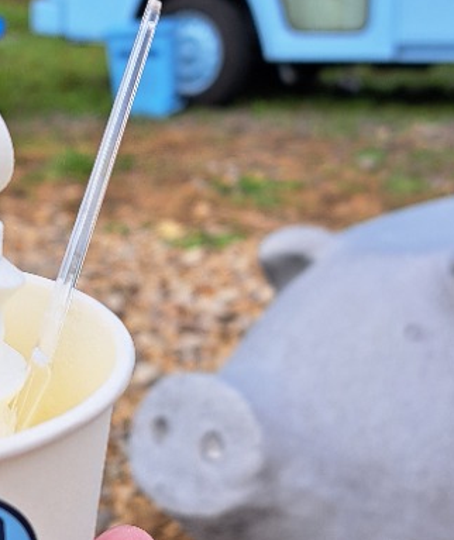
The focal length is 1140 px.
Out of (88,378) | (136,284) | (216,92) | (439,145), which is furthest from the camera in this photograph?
(216,92)

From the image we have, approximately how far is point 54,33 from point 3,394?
20.0ft

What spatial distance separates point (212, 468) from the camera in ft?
5.52

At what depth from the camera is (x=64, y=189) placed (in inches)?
187

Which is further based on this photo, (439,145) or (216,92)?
(216,92)

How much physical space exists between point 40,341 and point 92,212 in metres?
0.14

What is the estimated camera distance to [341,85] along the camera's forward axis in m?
7.60

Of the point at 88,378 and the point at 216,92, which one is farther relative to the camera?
the point at 216,92

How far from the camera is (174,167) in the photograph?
5.14 m

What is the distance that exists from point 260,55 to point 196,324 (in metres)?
3.89

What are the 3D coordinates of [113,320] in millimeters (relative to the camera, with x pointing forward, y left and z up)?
(1102, 110, -49)

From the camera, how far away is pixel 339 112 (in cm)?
666

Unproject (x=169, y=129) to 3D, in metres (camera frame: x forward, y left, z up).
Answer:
(6.01, 0.30, 0.75)

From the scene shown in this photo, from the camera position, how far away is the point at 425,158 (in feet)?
17.1

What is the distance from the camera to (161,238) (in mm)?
4122

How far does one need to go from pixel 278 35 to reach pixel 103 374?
557cm

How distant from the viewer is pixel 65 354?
1172mm

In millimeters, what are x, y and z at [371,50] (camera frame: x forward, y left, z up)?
(6309, -792, 1213)

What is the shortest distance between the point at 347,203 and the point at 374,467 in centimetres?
284

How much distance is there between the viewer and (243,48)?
6539 mm

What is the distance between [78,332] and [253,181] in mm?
3700

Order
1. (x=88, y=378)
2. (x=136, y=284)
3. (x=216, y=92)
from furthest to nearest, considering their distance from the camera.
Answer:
(x=216, y=92) → (x=136, y=284) → (x=88, y=378)
